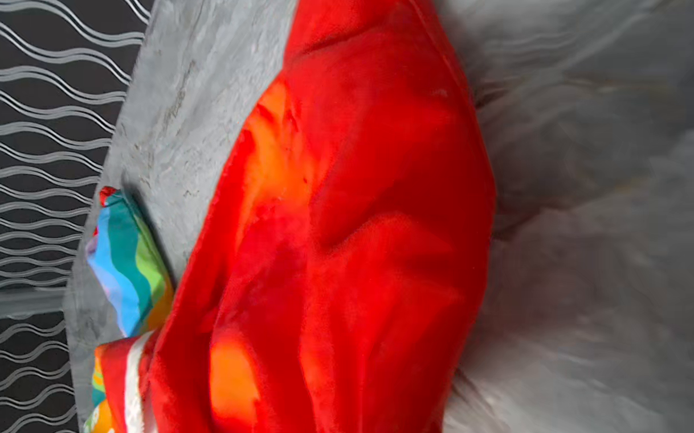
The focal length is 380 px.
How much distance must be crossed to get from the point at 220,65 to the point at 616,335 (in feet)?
0.853

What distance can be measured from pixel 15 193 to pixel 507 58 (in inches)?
26.51

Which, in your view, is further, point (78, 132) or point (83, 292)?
point (83, 292)

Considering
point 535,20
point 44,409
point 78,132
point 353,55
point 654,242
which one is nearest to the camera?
point 654,242

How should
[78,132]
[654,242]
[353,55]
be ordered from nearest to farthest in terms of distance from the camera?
[654,242]
[353,55]
[78,132]

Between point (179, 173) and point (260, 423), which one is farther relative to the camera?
point (179, 173)

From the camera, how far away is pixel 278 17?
21.7 cm

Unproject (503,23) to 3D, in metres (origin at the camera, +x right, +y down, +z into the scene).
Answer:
(0.050, -0.056, 0.123)

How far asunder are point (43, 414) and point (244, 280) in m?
0.793

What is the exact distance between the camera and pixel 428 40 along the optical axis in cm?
13.3

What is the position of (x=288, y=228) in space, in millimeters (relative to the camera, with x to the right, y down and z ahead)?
(-28, 6, 185)

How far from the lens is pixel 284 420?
151 mm

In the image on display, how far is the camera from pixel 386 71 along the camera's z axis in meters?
0.133

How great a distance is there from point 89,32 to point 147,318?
0.904 ft

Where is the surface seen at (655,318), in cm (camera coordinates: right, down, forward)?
(7.8, 2.4, 8.9)

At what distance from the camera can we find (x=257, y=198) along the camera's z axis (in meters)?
0.206

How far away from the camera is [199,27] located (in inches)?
11.51

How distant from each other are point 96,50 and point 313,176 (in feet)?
1.273

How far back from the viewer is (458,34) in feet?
0.442

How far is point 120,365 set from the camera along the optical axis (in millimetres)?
258

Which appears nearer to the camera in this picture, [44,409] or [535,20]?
[535,20]

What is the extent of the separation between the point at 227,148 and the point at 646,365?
0.241 m

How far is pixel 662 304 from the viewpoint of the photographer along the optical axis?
88mm
